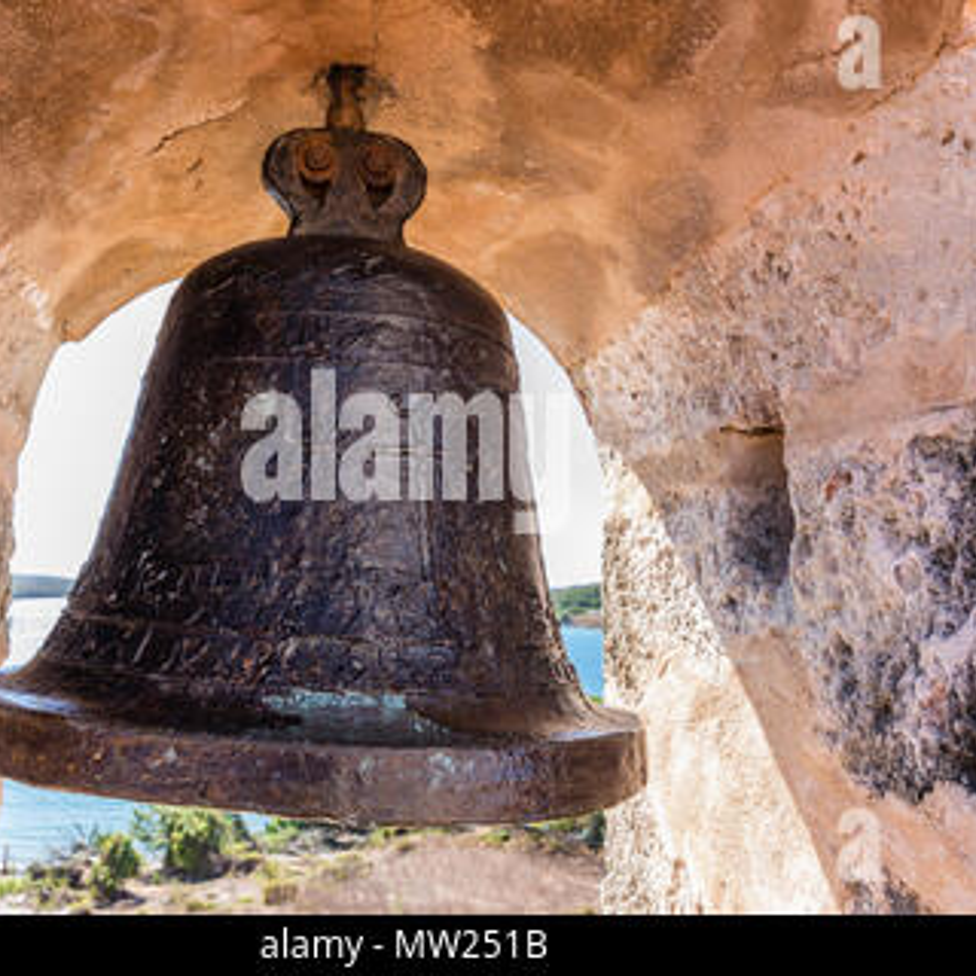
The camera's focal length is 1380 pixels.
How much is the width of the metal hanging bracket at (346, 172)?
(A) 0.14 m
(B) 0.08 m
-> A
